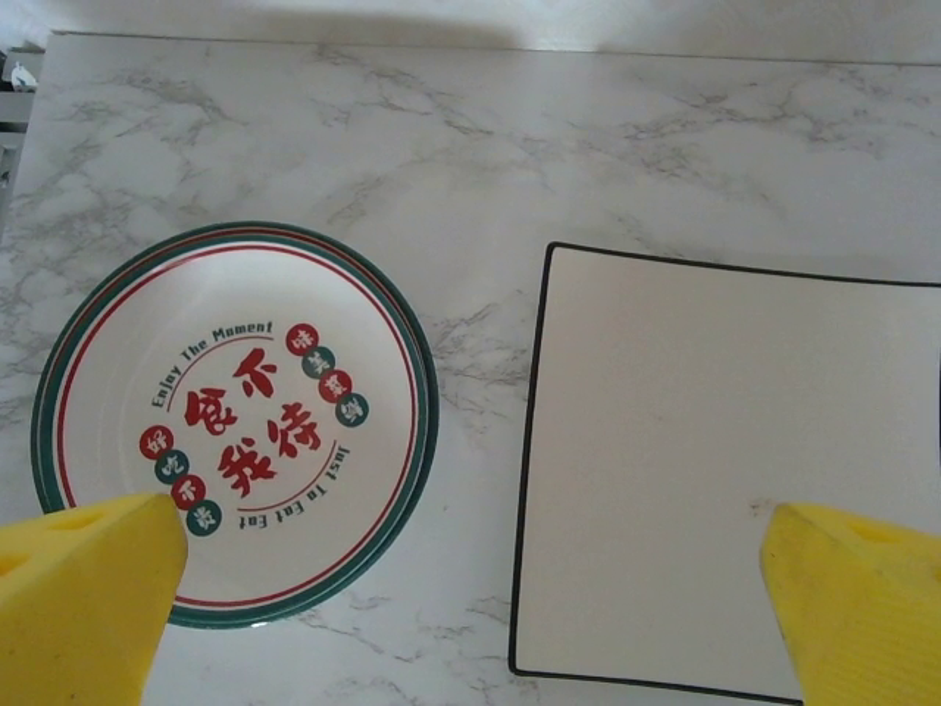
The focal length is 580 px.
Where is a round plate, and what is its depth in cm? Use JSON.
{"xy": [235, 428], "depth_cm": 28.0}
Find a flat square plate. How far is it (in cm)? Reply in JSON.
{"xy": [722, 472], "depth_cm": 30.6}
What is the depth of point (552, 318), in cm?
32.5
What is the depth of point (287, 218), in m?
0.337
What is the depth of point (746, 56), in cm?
36.2
